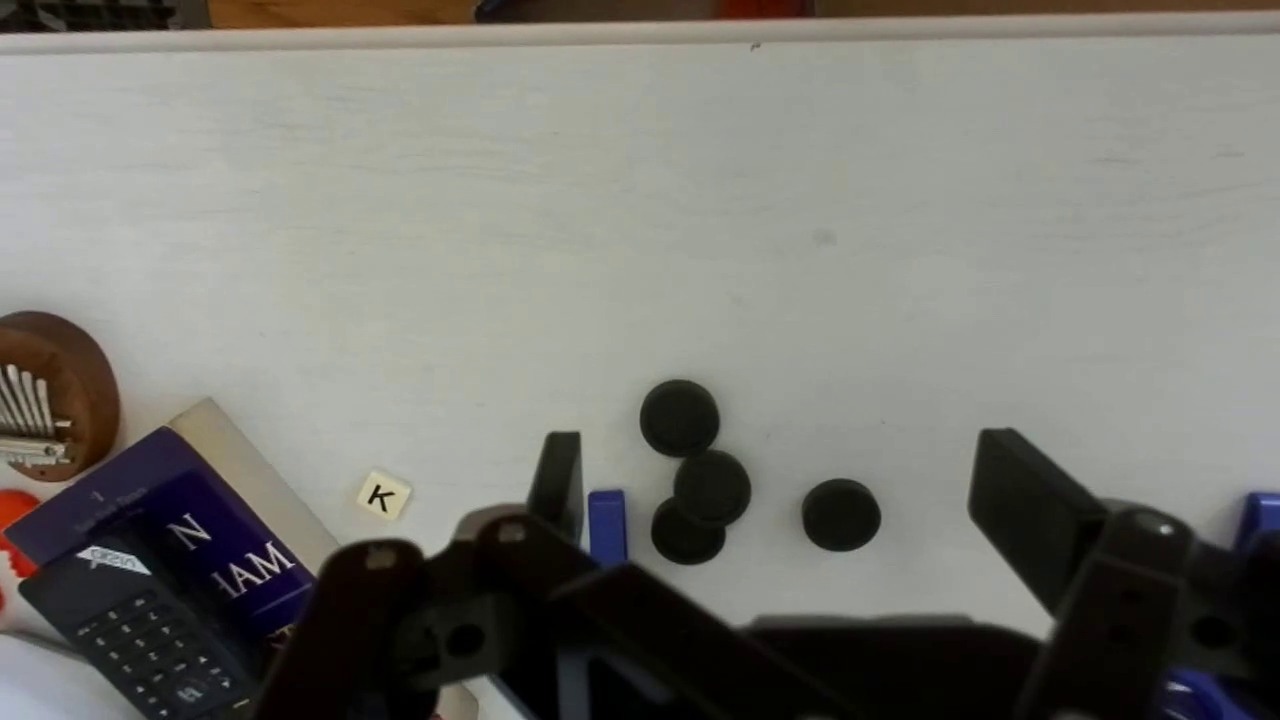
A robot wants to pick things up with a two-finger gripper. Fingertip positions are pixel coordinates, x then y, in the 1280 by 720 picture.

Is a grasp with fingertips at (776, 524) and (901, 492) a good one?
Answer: Yes

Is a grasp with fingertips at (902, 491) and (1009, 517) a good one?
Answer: No

